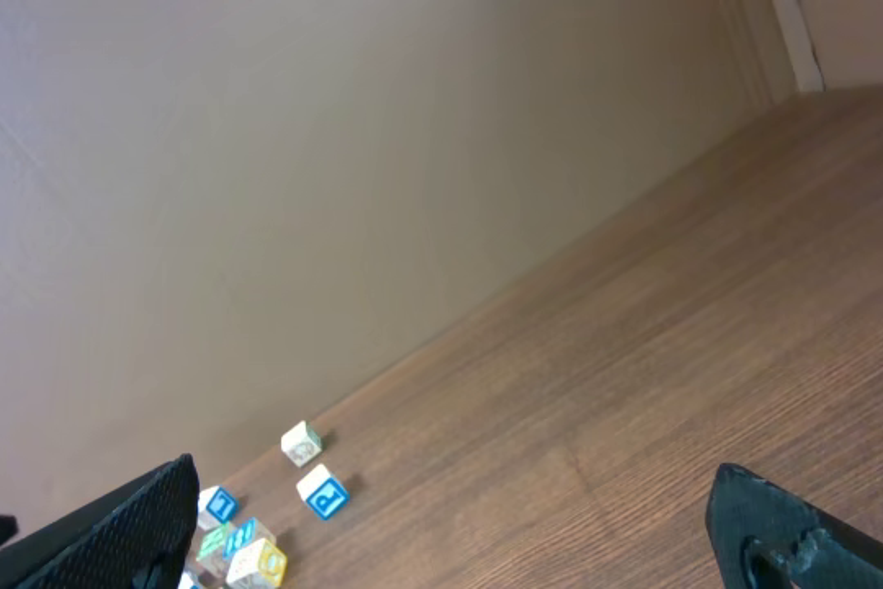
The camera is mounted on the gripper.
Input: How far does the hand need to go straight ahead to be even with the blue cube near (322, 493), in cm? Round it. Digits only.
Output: 27
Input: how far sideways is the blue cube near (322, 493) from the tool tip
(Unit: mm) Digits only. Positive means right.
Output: -113
